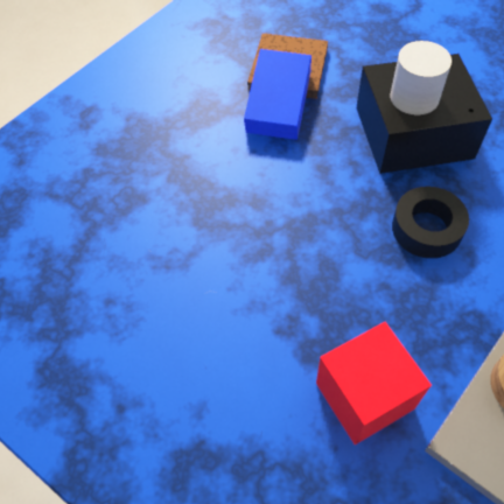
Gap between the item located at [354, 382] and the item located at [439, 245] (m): 0.09
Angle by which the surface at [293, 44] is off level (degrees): 0
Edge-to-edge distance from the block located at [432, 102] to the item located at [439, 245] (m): 0.03
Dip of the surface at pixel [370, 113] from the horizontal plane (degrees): 90
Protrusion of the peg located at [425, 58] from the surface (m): 0.04
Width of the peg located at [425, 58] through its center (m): 0.04
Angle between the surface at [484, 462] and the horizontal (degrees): 0
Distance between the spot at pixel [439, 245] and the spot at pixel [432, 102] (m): 0.12
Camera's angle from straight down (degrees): 32
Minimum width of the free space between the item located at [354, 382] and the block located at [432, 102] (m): 0.17
